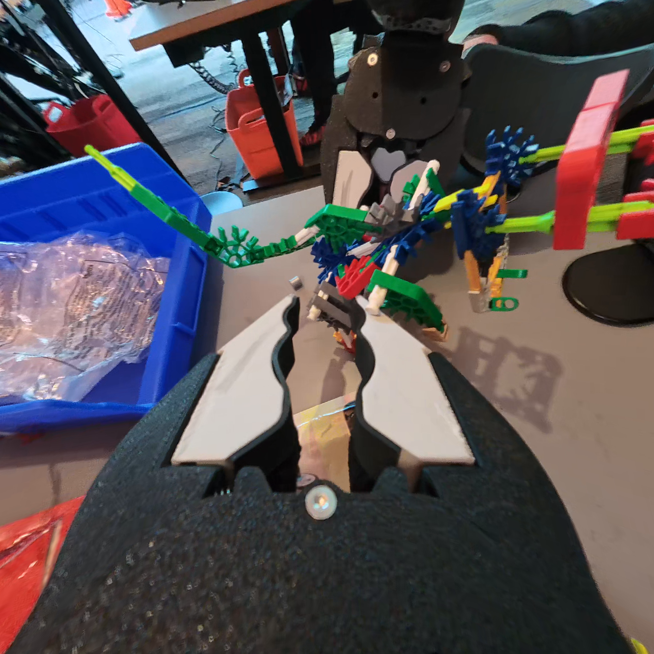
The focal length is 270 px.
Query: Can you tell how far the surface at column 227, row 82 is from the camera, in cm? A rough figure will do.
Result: 208 cm.
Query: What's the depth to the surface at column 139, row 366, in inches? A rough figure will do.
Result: 10 in.
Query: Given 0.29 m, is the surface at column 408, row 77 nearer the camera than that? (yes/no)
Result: Yes.
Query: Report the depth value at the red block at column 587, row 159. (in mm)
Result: 64 mm.
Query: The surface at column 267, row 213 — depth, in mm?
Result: 312 mm.
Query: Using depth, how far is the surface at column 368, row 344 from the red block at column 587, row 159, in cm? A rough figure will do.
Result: 7 cm.
